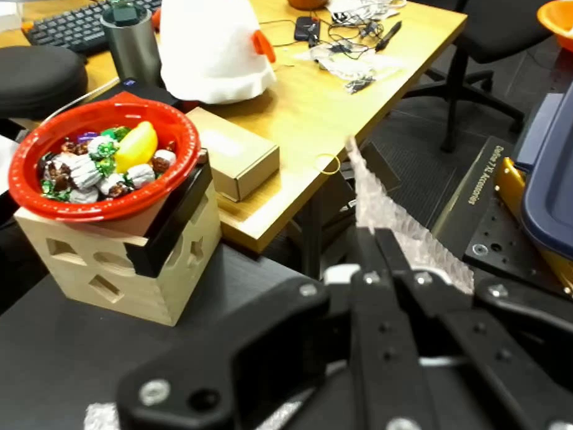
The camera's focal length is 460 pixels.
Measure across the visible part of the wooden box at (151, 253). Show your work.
Real size ≈ 19.0 cm
Edges: (54, 277), (220, 237)
Apparent size = √((220 - 54)² + (277 - 237)²) = 171 px
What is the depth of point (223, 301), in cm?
52.1
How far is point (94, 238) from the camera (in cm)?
42.3
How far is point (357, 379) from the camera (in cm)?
8.4
